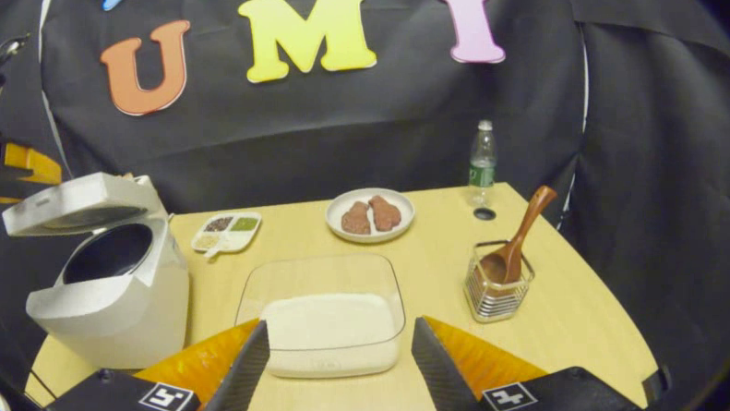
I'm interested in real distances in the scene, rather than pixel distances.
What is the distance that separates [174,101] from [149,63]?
6.92 inches

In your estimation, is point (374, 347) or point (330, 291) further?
point (330, 291)

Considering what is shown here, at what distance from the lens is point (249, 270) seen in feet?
1.76

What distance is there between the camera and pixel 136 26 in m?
0.53

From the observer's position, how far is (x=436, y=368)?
0.348 feet

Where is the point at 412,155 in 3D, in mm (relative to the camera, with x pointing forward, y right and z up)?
(847, 139, 164)

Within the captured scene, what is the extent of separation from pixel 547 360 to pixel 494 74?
83.3 centimetres

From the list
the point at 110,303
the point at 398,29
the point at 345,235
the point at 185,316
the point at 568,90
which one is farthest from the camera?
the point at 568,90

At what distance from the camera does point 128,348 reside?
0.803 ft

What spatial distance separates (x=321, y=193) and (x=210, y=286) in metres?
0.46

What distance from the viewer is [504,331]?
371mm

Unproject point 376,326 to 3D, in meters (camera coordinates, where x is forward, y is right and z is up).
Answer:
(0.389, 0.019, -0.194)

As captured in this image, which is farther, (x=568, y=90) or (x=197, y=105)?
(x=568, y=90)

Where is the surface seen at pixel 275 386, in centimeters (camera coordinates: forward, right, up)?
(31.2, -11.3, -27.4)

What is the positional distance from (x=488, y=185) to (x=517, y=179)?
349mm

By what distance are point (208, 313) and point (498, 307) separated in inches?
18.51

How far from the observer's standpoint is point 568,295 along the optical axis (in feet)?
1.32

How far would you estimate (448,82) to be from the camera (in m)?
0.76

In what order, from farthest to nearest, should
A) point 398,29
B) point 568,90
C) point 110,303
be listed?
point 568,90 > point 398,29 > point 110,303

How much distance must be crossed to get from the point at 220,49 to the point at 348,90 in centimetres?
38.7

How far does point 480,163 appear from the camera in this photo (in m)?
0.64

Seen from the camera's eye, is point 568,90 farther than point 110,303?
Yes

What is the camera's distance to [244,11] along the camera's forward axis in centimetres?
59.7
